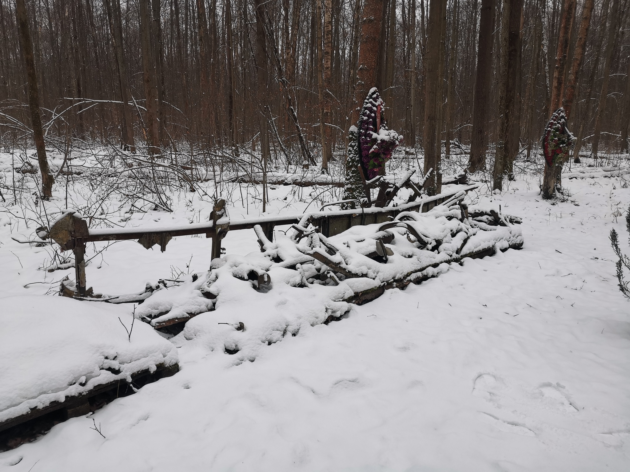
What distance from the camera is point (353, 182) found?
21.1ft

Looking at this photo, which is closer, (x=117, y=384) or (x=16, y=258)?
(x=117, y=384)

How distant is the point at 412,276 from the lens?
13.2ft

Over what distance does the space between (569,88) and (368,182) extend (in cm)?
905

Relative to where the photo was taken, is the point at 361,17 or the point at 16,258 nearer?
the point at 16,258

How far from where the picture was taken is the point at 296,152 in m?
13.1

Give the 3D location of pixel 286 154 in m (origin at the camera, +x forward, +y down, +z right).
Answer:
(12.09, -2.90, -1.00)

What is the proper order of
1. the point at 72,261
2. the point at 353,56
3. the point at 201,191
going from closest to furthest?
1. the point at 72,261
2. the point at 201,191
3. the point at 353,56

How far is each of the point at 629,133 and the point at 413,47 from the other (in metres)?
15.9

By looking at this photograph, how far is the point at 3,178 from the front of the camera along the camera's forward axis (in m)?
8.71

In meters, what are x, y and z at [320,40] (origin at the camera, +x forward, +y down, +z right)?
(15.85, -9.09, 0.25)

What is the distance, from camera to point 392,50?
16.3m

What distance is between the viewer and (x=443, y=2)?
7.45 m

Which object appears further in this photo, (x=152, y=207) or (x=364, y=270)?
(x=152, y=207)

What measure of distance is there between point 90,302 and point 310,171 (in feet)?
28.9

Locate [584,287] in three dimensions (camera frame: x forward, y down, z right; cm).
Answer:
(412, 63, 326)

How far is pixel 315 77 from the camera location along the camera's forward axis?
19828 millimetres

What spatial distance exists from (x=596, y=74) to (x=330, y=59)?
2608 centimetres

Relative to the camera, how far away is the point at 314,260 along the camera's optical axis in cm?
350

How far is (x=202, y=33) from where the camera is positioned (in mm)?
14648

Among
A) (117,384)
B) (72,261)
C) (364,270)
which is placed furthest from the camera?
(72,261)

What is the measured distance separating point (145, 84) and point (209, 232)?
32.1ft

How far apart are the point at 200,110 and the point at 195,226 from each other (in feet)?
27.1
